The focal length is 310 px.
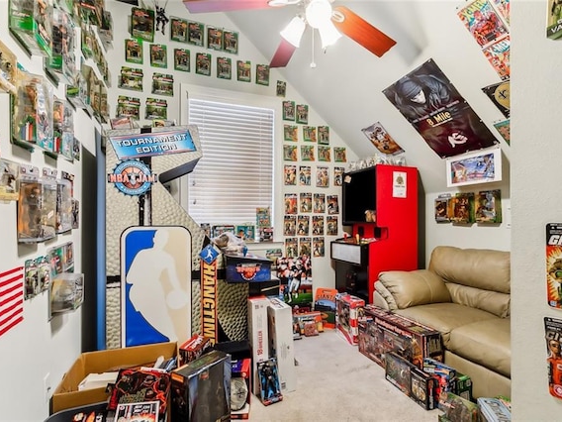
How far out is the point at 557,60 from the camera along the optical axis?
0.72 metres

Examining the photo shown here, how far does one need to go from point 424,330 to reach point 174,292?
178 cm

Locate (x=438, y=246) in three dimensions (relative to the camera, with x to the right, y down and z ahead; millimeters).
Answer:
(1657, 368, 3185)

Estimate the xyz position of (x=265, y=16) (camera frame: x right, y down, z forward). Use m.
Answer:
(-0.15, -1.89, 2.99)

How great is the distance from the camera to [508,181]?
2.55 meters

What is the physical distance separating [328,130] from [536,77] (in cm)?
313

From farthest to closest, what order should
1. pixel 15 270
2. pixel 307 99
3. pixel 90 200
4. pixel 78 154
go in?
pixel 307 99 → pixel 90 200 → pixel 78 154 → pixel 15 270

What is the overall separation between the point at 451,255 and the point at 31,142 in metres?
3.17

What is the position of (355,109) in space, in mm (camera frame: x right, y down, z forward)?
(802, -1086, 3271)

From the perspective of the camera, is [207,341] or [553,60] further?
[207,341]

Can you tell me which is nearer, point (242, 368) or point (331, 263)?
point (242, 368)

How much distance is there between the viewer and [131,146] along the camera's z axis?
6.45 feet

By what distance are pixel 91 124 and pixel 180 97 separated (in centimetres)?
124

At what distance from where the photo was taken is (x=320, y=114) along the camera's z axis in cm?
376

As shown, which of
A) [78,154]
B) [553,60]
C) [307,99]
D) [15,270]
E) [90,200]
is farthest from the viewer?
[307,99]

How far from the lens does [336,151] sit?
3.85 meters

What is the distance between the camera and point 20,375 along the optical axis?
110 cm

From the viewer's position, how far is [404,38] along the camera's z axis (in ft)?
7.56

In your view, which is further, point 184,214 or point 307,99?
point 307,99

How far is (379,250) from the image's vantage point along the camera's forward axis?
125 inches

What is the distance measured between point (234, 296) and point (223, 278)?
0.56ft

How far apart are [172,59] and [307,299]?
2970 mm

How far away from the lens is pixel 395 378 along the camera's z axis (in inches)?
85.6
